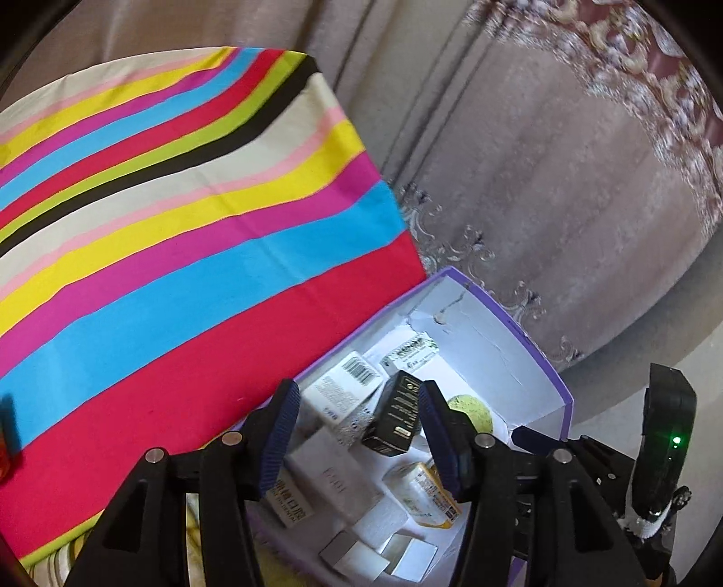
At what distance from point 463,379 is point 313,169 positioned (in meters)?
0.34

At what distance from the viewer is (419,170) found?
32.33 inches

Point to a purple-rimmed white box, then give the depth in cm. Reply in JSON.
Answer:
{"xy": [497, 342], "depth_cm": 31.3}

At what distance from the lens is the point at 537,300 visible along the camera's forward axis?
757 millimetres

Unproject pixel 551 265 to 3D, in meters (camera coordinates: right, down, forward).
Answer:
(0.589, -0.139, 0.685)

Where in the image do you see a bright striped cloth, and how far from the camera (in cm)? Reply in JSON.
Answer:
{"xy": [181, 225], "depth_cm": 21.5}

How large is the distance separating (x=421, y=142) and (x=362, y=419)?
0.84m

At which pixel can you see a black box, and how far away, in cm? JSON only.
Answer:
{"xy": [396, 413], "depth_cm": 25.6}

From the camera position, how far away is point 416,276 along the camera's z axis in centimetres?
28.7

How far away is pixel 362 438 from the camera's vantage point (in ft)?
0.83

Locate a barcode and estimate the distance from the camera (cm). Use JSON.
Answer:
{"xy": [359, 370], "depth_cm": 23.8}

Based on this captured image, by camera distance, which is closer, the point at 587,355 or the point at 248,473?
the point at 248,473

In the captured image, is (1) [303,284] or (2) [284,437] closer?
(2) [284,437]

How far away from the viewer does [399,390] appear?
273 mm

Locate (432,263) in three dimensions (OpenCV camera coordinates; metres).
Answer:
(0.302, -0.191, 1.063)

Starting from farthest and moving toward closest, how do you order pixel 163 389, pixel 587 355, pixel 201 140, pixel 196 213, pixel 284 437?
1. pixel 587 355
2. pixel 201 140
3. pixel 196 213
4. pixel 163 389
5. pixel 284 437

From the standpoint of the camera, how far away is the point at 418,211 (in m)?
0.88

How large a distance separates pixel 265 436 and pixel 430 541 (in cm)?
27.1

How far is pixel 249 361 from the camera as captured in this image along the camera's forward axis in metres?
0.17

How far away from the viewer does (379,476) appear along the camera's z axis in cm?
24.9

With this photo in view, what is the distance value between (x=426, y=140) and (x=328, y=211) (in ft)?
2.20
